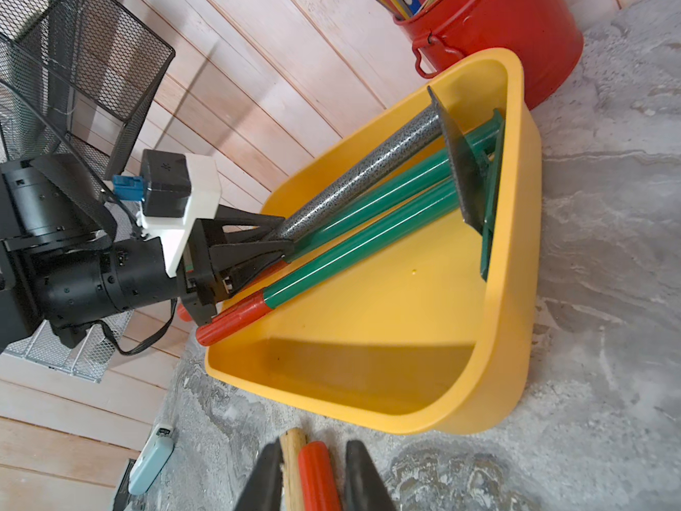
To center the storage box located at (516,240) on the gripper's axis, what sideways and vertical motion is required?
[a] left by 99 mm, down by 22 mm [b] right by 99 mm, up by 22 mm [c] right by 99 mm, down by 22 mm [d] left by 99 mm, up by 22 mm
[b]
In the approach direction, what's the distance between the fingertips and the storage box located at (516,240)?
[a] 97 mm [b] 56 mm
[a]
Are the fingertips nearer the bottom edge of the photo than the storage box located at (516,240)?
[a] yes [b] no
[a]
